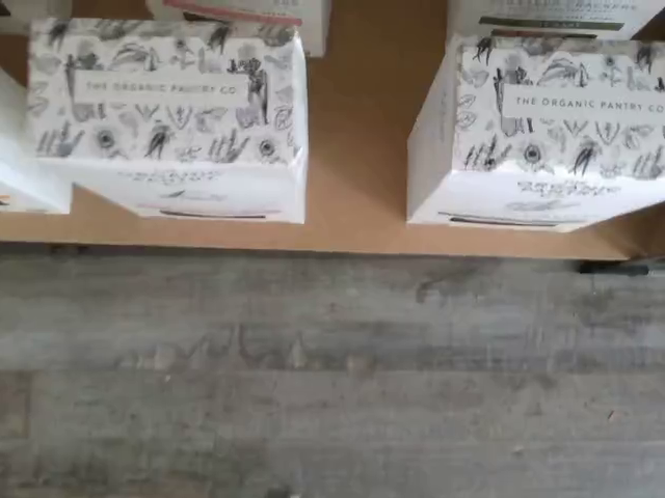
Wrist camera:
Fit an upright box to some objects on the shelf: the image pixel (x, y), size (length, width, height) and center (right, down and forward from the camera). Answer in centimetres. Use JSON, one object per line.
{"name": "white patterned cracker box", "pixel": [203, 120], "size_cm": [12.2, 7.0, 18.7], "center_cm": [-7.4, -5.8, 37.2]}

